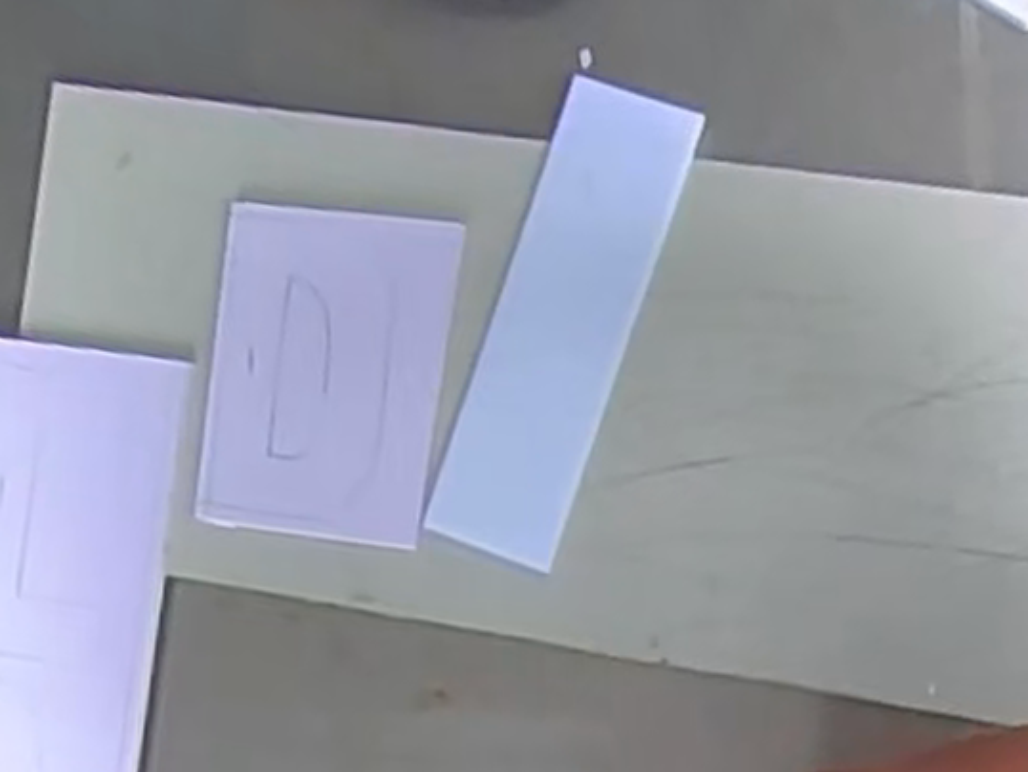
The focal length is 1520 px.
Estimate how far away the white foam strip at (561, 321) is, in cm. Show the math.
Edges: (637, 92), (483, 551)
Actual size ≈ 13.5 cm
Size in pixels = √((637 − 483)² + (551 − 92)²) = 484 px
Distance from the camera = focal length × actual size ÷ size in pixels = 1520 × 13.5 ÷ 484 = 42.4 cm
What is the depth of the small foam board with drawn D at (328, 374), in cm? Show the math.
Edges: (347, 212), (306, 536)
Actual size ≈ 9.3 cm
Size in pixels = √((347 − 306)² + (536 − 212)²) = 327 px
Distance from the camera = focal length × actual size ÷ size in pixels = 1520 × 9.3 ÷ 327 = 43.2 cm
